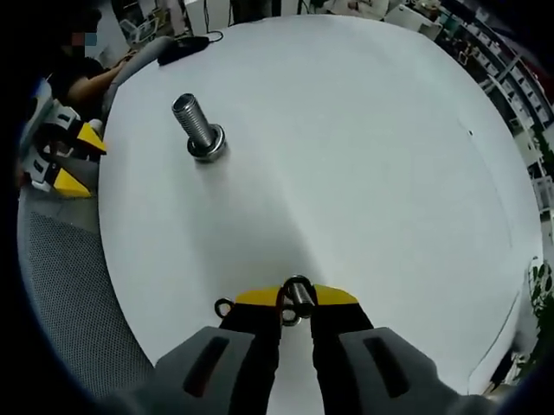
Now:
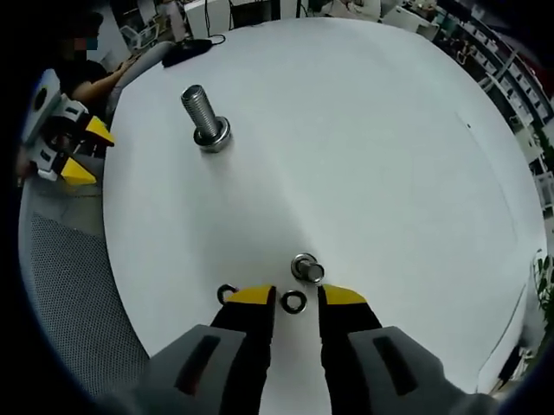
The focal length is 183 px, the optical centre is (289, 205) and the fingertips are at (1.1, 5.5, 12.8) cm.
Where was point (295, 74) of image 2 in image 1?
[295, 75]
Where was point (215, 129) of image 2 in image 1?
[210, 138]
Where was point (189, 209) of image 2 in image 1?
[185, 221]
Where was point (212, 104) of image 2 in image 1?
[205, 112]
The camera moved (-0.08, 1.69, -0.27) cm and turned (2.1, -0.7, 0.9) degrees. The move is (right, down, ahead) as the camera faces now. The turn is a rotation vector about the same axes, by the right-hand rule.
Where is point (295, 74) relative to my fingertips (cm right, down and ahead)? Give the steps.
Same point in image 1: (295, 75)
Lens distortion: too large to triangulate
Estimated depth ≈ 20.0 cm
Right of the camera ≈ 0.8 cm
Down from the camera ≈ -17.7 cm
Offset = (right, down, depth) - fingertips = (0.8, -17.7, 20.0) - (1.1, 5.5, 12.8) = (-0.3, -23.2, 7.2) cm
Between the fingers? no
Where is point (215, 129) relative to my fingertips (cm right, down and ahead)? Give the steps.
Same point in image 1: (210, 138)
Lens distortion: too large to triangulate
Estimated depth ≈ 14.1 cm
Right of the camera ≈ -6.5 cm
Down from the camera ≈ -6.7 cm
Offset = (right, down, depth) - fingertips = (-6.5, -6.7, 14.1) - (1.1, 5.5, 12.8) = (-7.6, -12.2, 1.3) cm
Between the fingers? no
